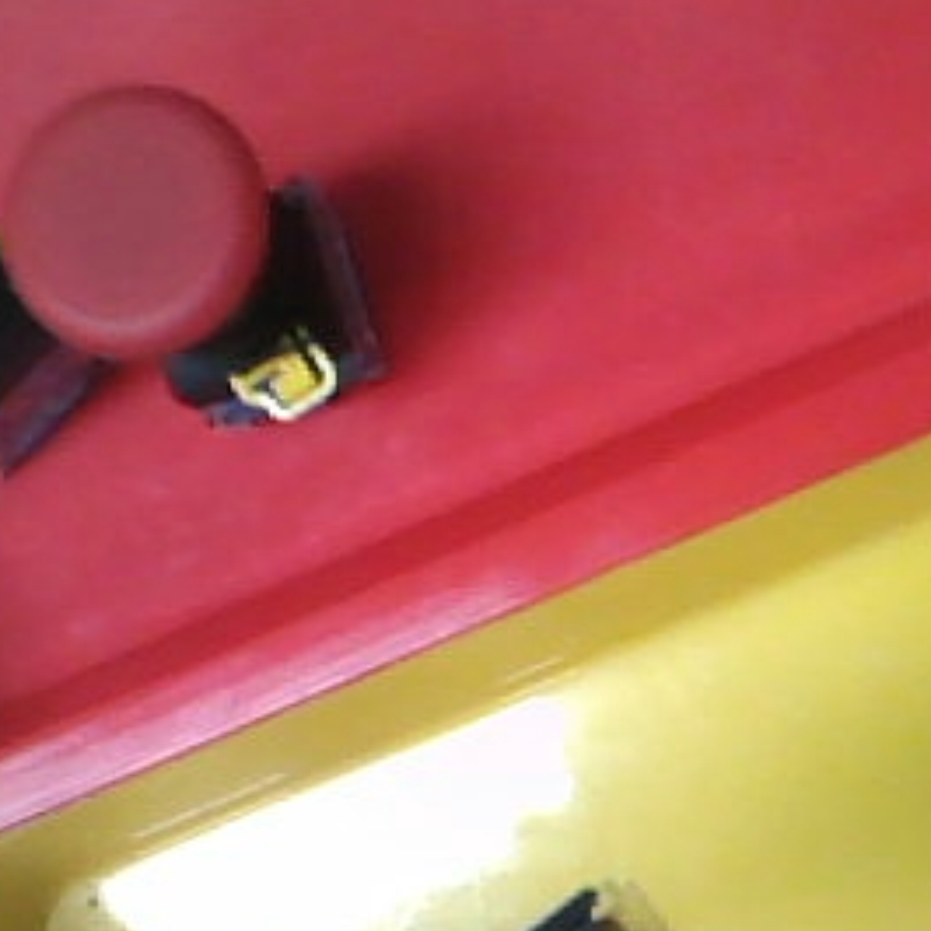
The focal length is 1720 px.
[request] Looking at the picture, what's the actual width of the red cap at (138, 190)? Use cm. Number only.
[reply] 3.6
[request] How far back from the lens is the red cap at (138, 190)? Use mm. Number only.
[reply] 237
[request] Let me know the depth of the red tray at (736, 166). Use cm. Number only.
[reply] 29.9
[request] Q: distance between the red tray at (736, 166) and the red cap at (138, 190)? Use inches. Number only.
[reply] 4.4
